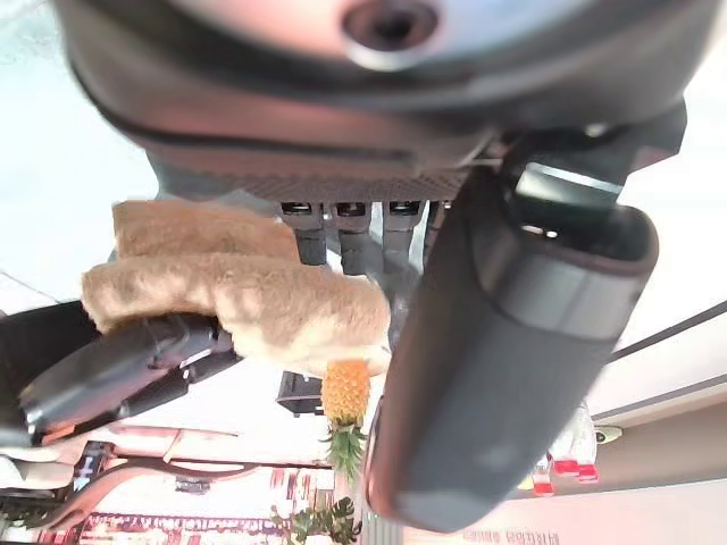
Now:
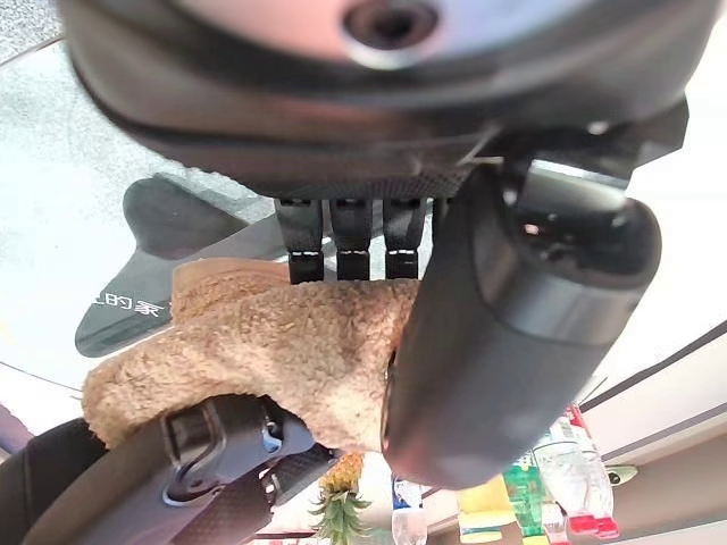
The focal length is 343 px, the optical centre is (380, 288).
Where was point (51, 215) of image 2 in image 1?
[81, 149]
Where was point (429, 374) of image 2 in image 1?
on the gripper
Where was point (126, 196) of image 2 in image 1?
hidden
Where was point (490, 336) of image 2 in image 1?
on the gripper
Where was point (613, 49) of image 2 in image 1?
on the gripper
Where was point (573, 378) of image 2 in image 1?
on the gripper
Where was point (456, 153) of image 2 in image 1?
on the gripper
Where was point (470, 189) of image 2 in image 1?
on the gripper
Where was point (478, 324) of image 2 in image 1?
on the gripper
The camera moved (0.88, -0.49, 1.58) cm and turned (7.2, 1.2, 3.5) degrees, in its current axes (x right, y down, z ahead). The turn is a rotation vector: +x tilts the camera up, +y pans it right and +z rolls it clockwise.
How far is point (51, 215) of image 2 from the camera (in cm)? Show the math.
In image 1: (81, 149)
Lens distortion: small
Without the rotation = (81, 149) rotated by (-7.2, -1.2, -3.5) degrees = (74, 213)
Shift in x = 74 - 51 = 23 px
Pixels from centre = 74 - 380 = -306 px
Depth = (focal length × move right - pixels from centre × move ahead) / shift = (343 × 0.88 - (-306) × 1.58) / 23 = (301.84 - (-483.48)) / 23 = 785.32 / 23 = 34.1 cm
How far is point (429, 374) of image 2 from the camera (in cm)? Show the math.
In image 1: it moves with the camera, so can't triangulate
Depth by eye ≈ 7.7 cm
